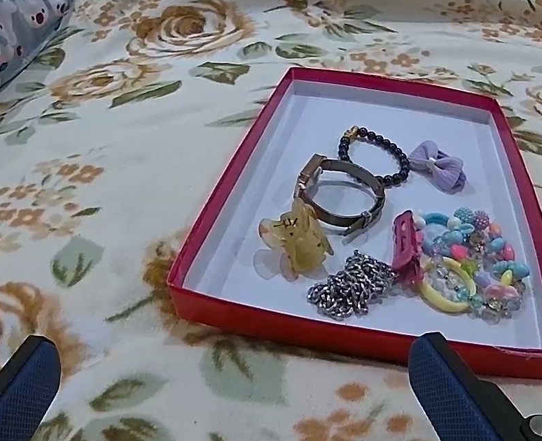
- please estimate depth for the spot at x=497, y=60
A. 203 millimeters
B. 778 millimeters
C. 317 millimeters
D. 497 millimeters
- D. 497 millimeters
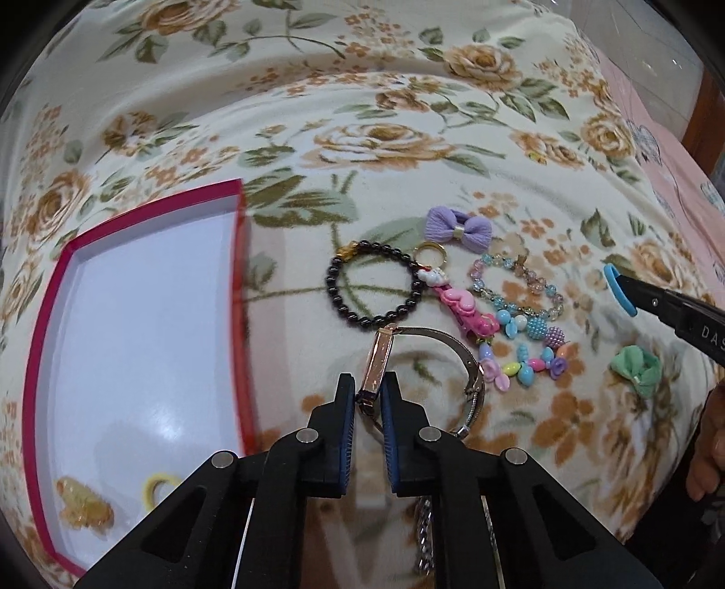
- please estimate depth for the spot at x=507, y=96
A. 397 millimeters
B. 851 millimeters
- A. 397 millimeters
